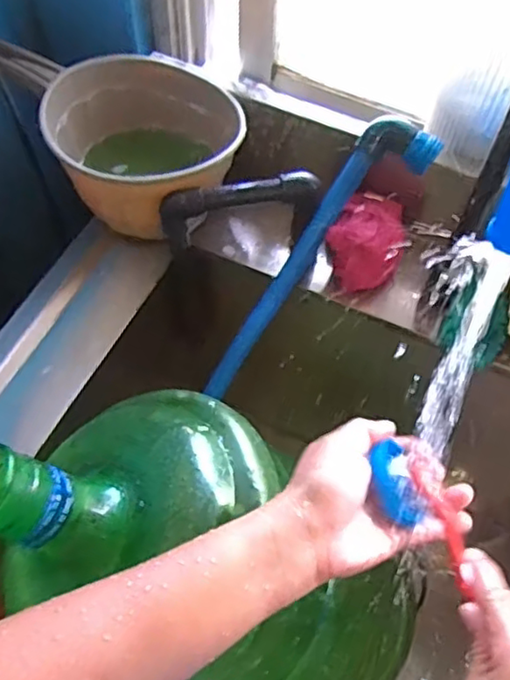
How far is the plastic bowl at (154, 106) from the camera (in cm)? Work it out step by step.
Edges: (88, 59), (209, 188)
Real size ≈ 18.1 cm
Size in the image = √((209 − 88)² + (188 − 59)²) = 177 px
Focal length ≈ 630 px
Depth = focal length × real size / size in the image = 630 × 18.1 / 177 = 64.4 cm
